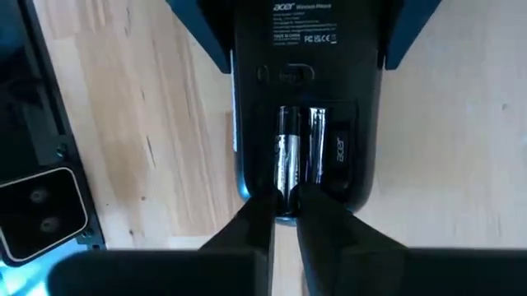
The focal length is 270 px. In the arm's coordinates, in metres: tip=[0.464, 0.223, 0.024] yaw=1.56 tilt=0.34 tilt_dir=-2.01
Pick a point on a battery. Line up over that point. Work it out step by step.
Battery: at (283, 160)
Where the gripper would land: (302, 170)
Offset right in the image ~ 0.001 m
Offset up in the image ~ 0.017 m
Image right, in the arm's axes = (cos(yaw), sin(yaw)) = (cos(1.56), sin(1.56)) = (0.011, 1.000)
Image up, in the arm's axes = (-sin(yaw), cos(yaw)) = (-1.000, 0.011)
Move = offset right * image right + offset up * image up = 0.001 * (0.011, 1.000) + 0.017 * (-1.000, 0.011) = (-0.017, 0.001) m
Target = tip + move = (0.464, 0.223) + (-0.017, 0.001) = (0.447, 0.224) m
Length of the move = sqrt((-0.017)**2 + 0.001**2) = 0.017 m
Lined up before the move (within 0.02 m)? 0.017 < 0.02, so yes
